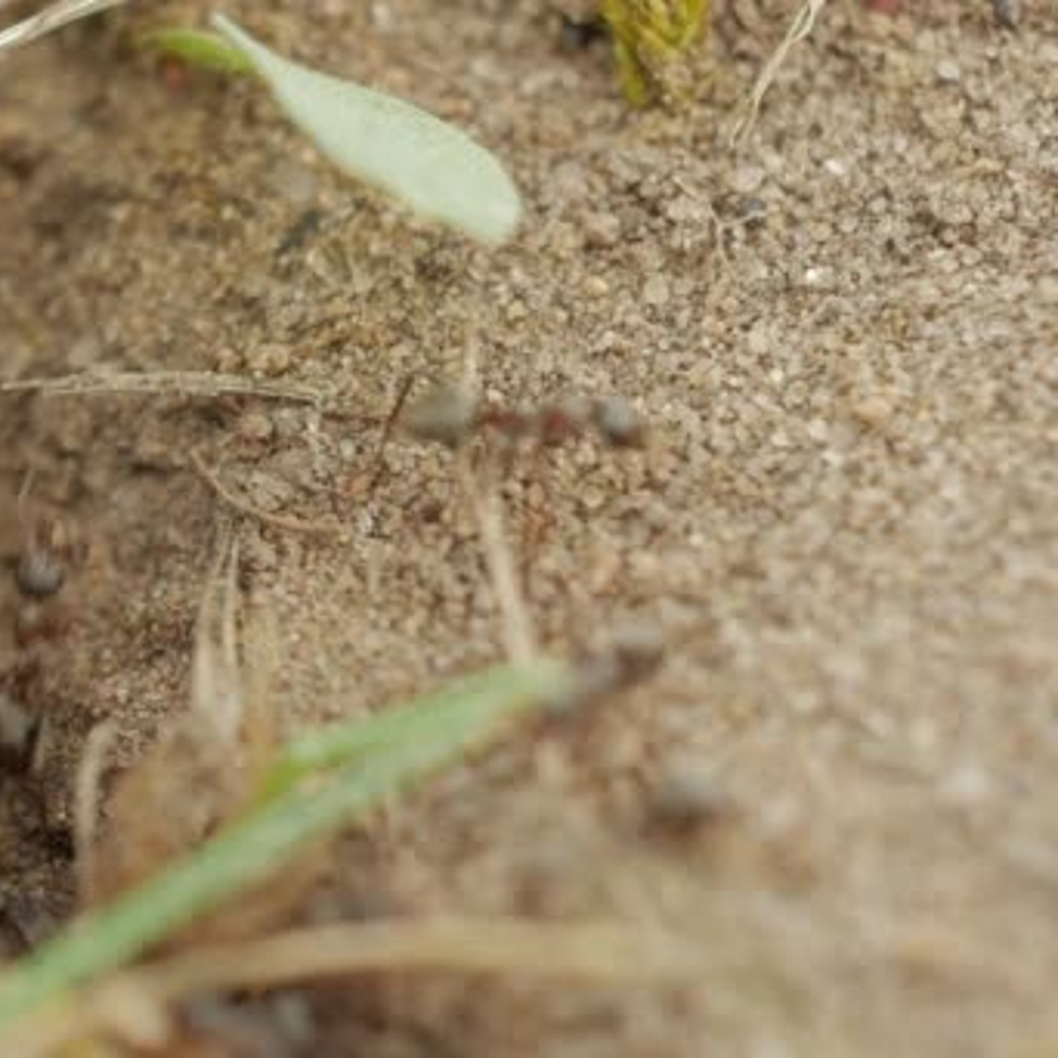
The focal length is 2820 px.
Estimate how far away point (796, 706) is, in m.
0.075
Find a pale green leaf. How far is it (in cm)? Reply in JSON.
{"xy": [391, 143], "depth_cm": 8.0}
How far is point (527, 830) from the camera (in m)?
0.073
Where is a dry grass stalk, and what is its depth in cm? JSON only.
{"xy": [428, 954], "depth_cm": 7.0}
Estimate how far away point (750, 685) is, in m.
0.076
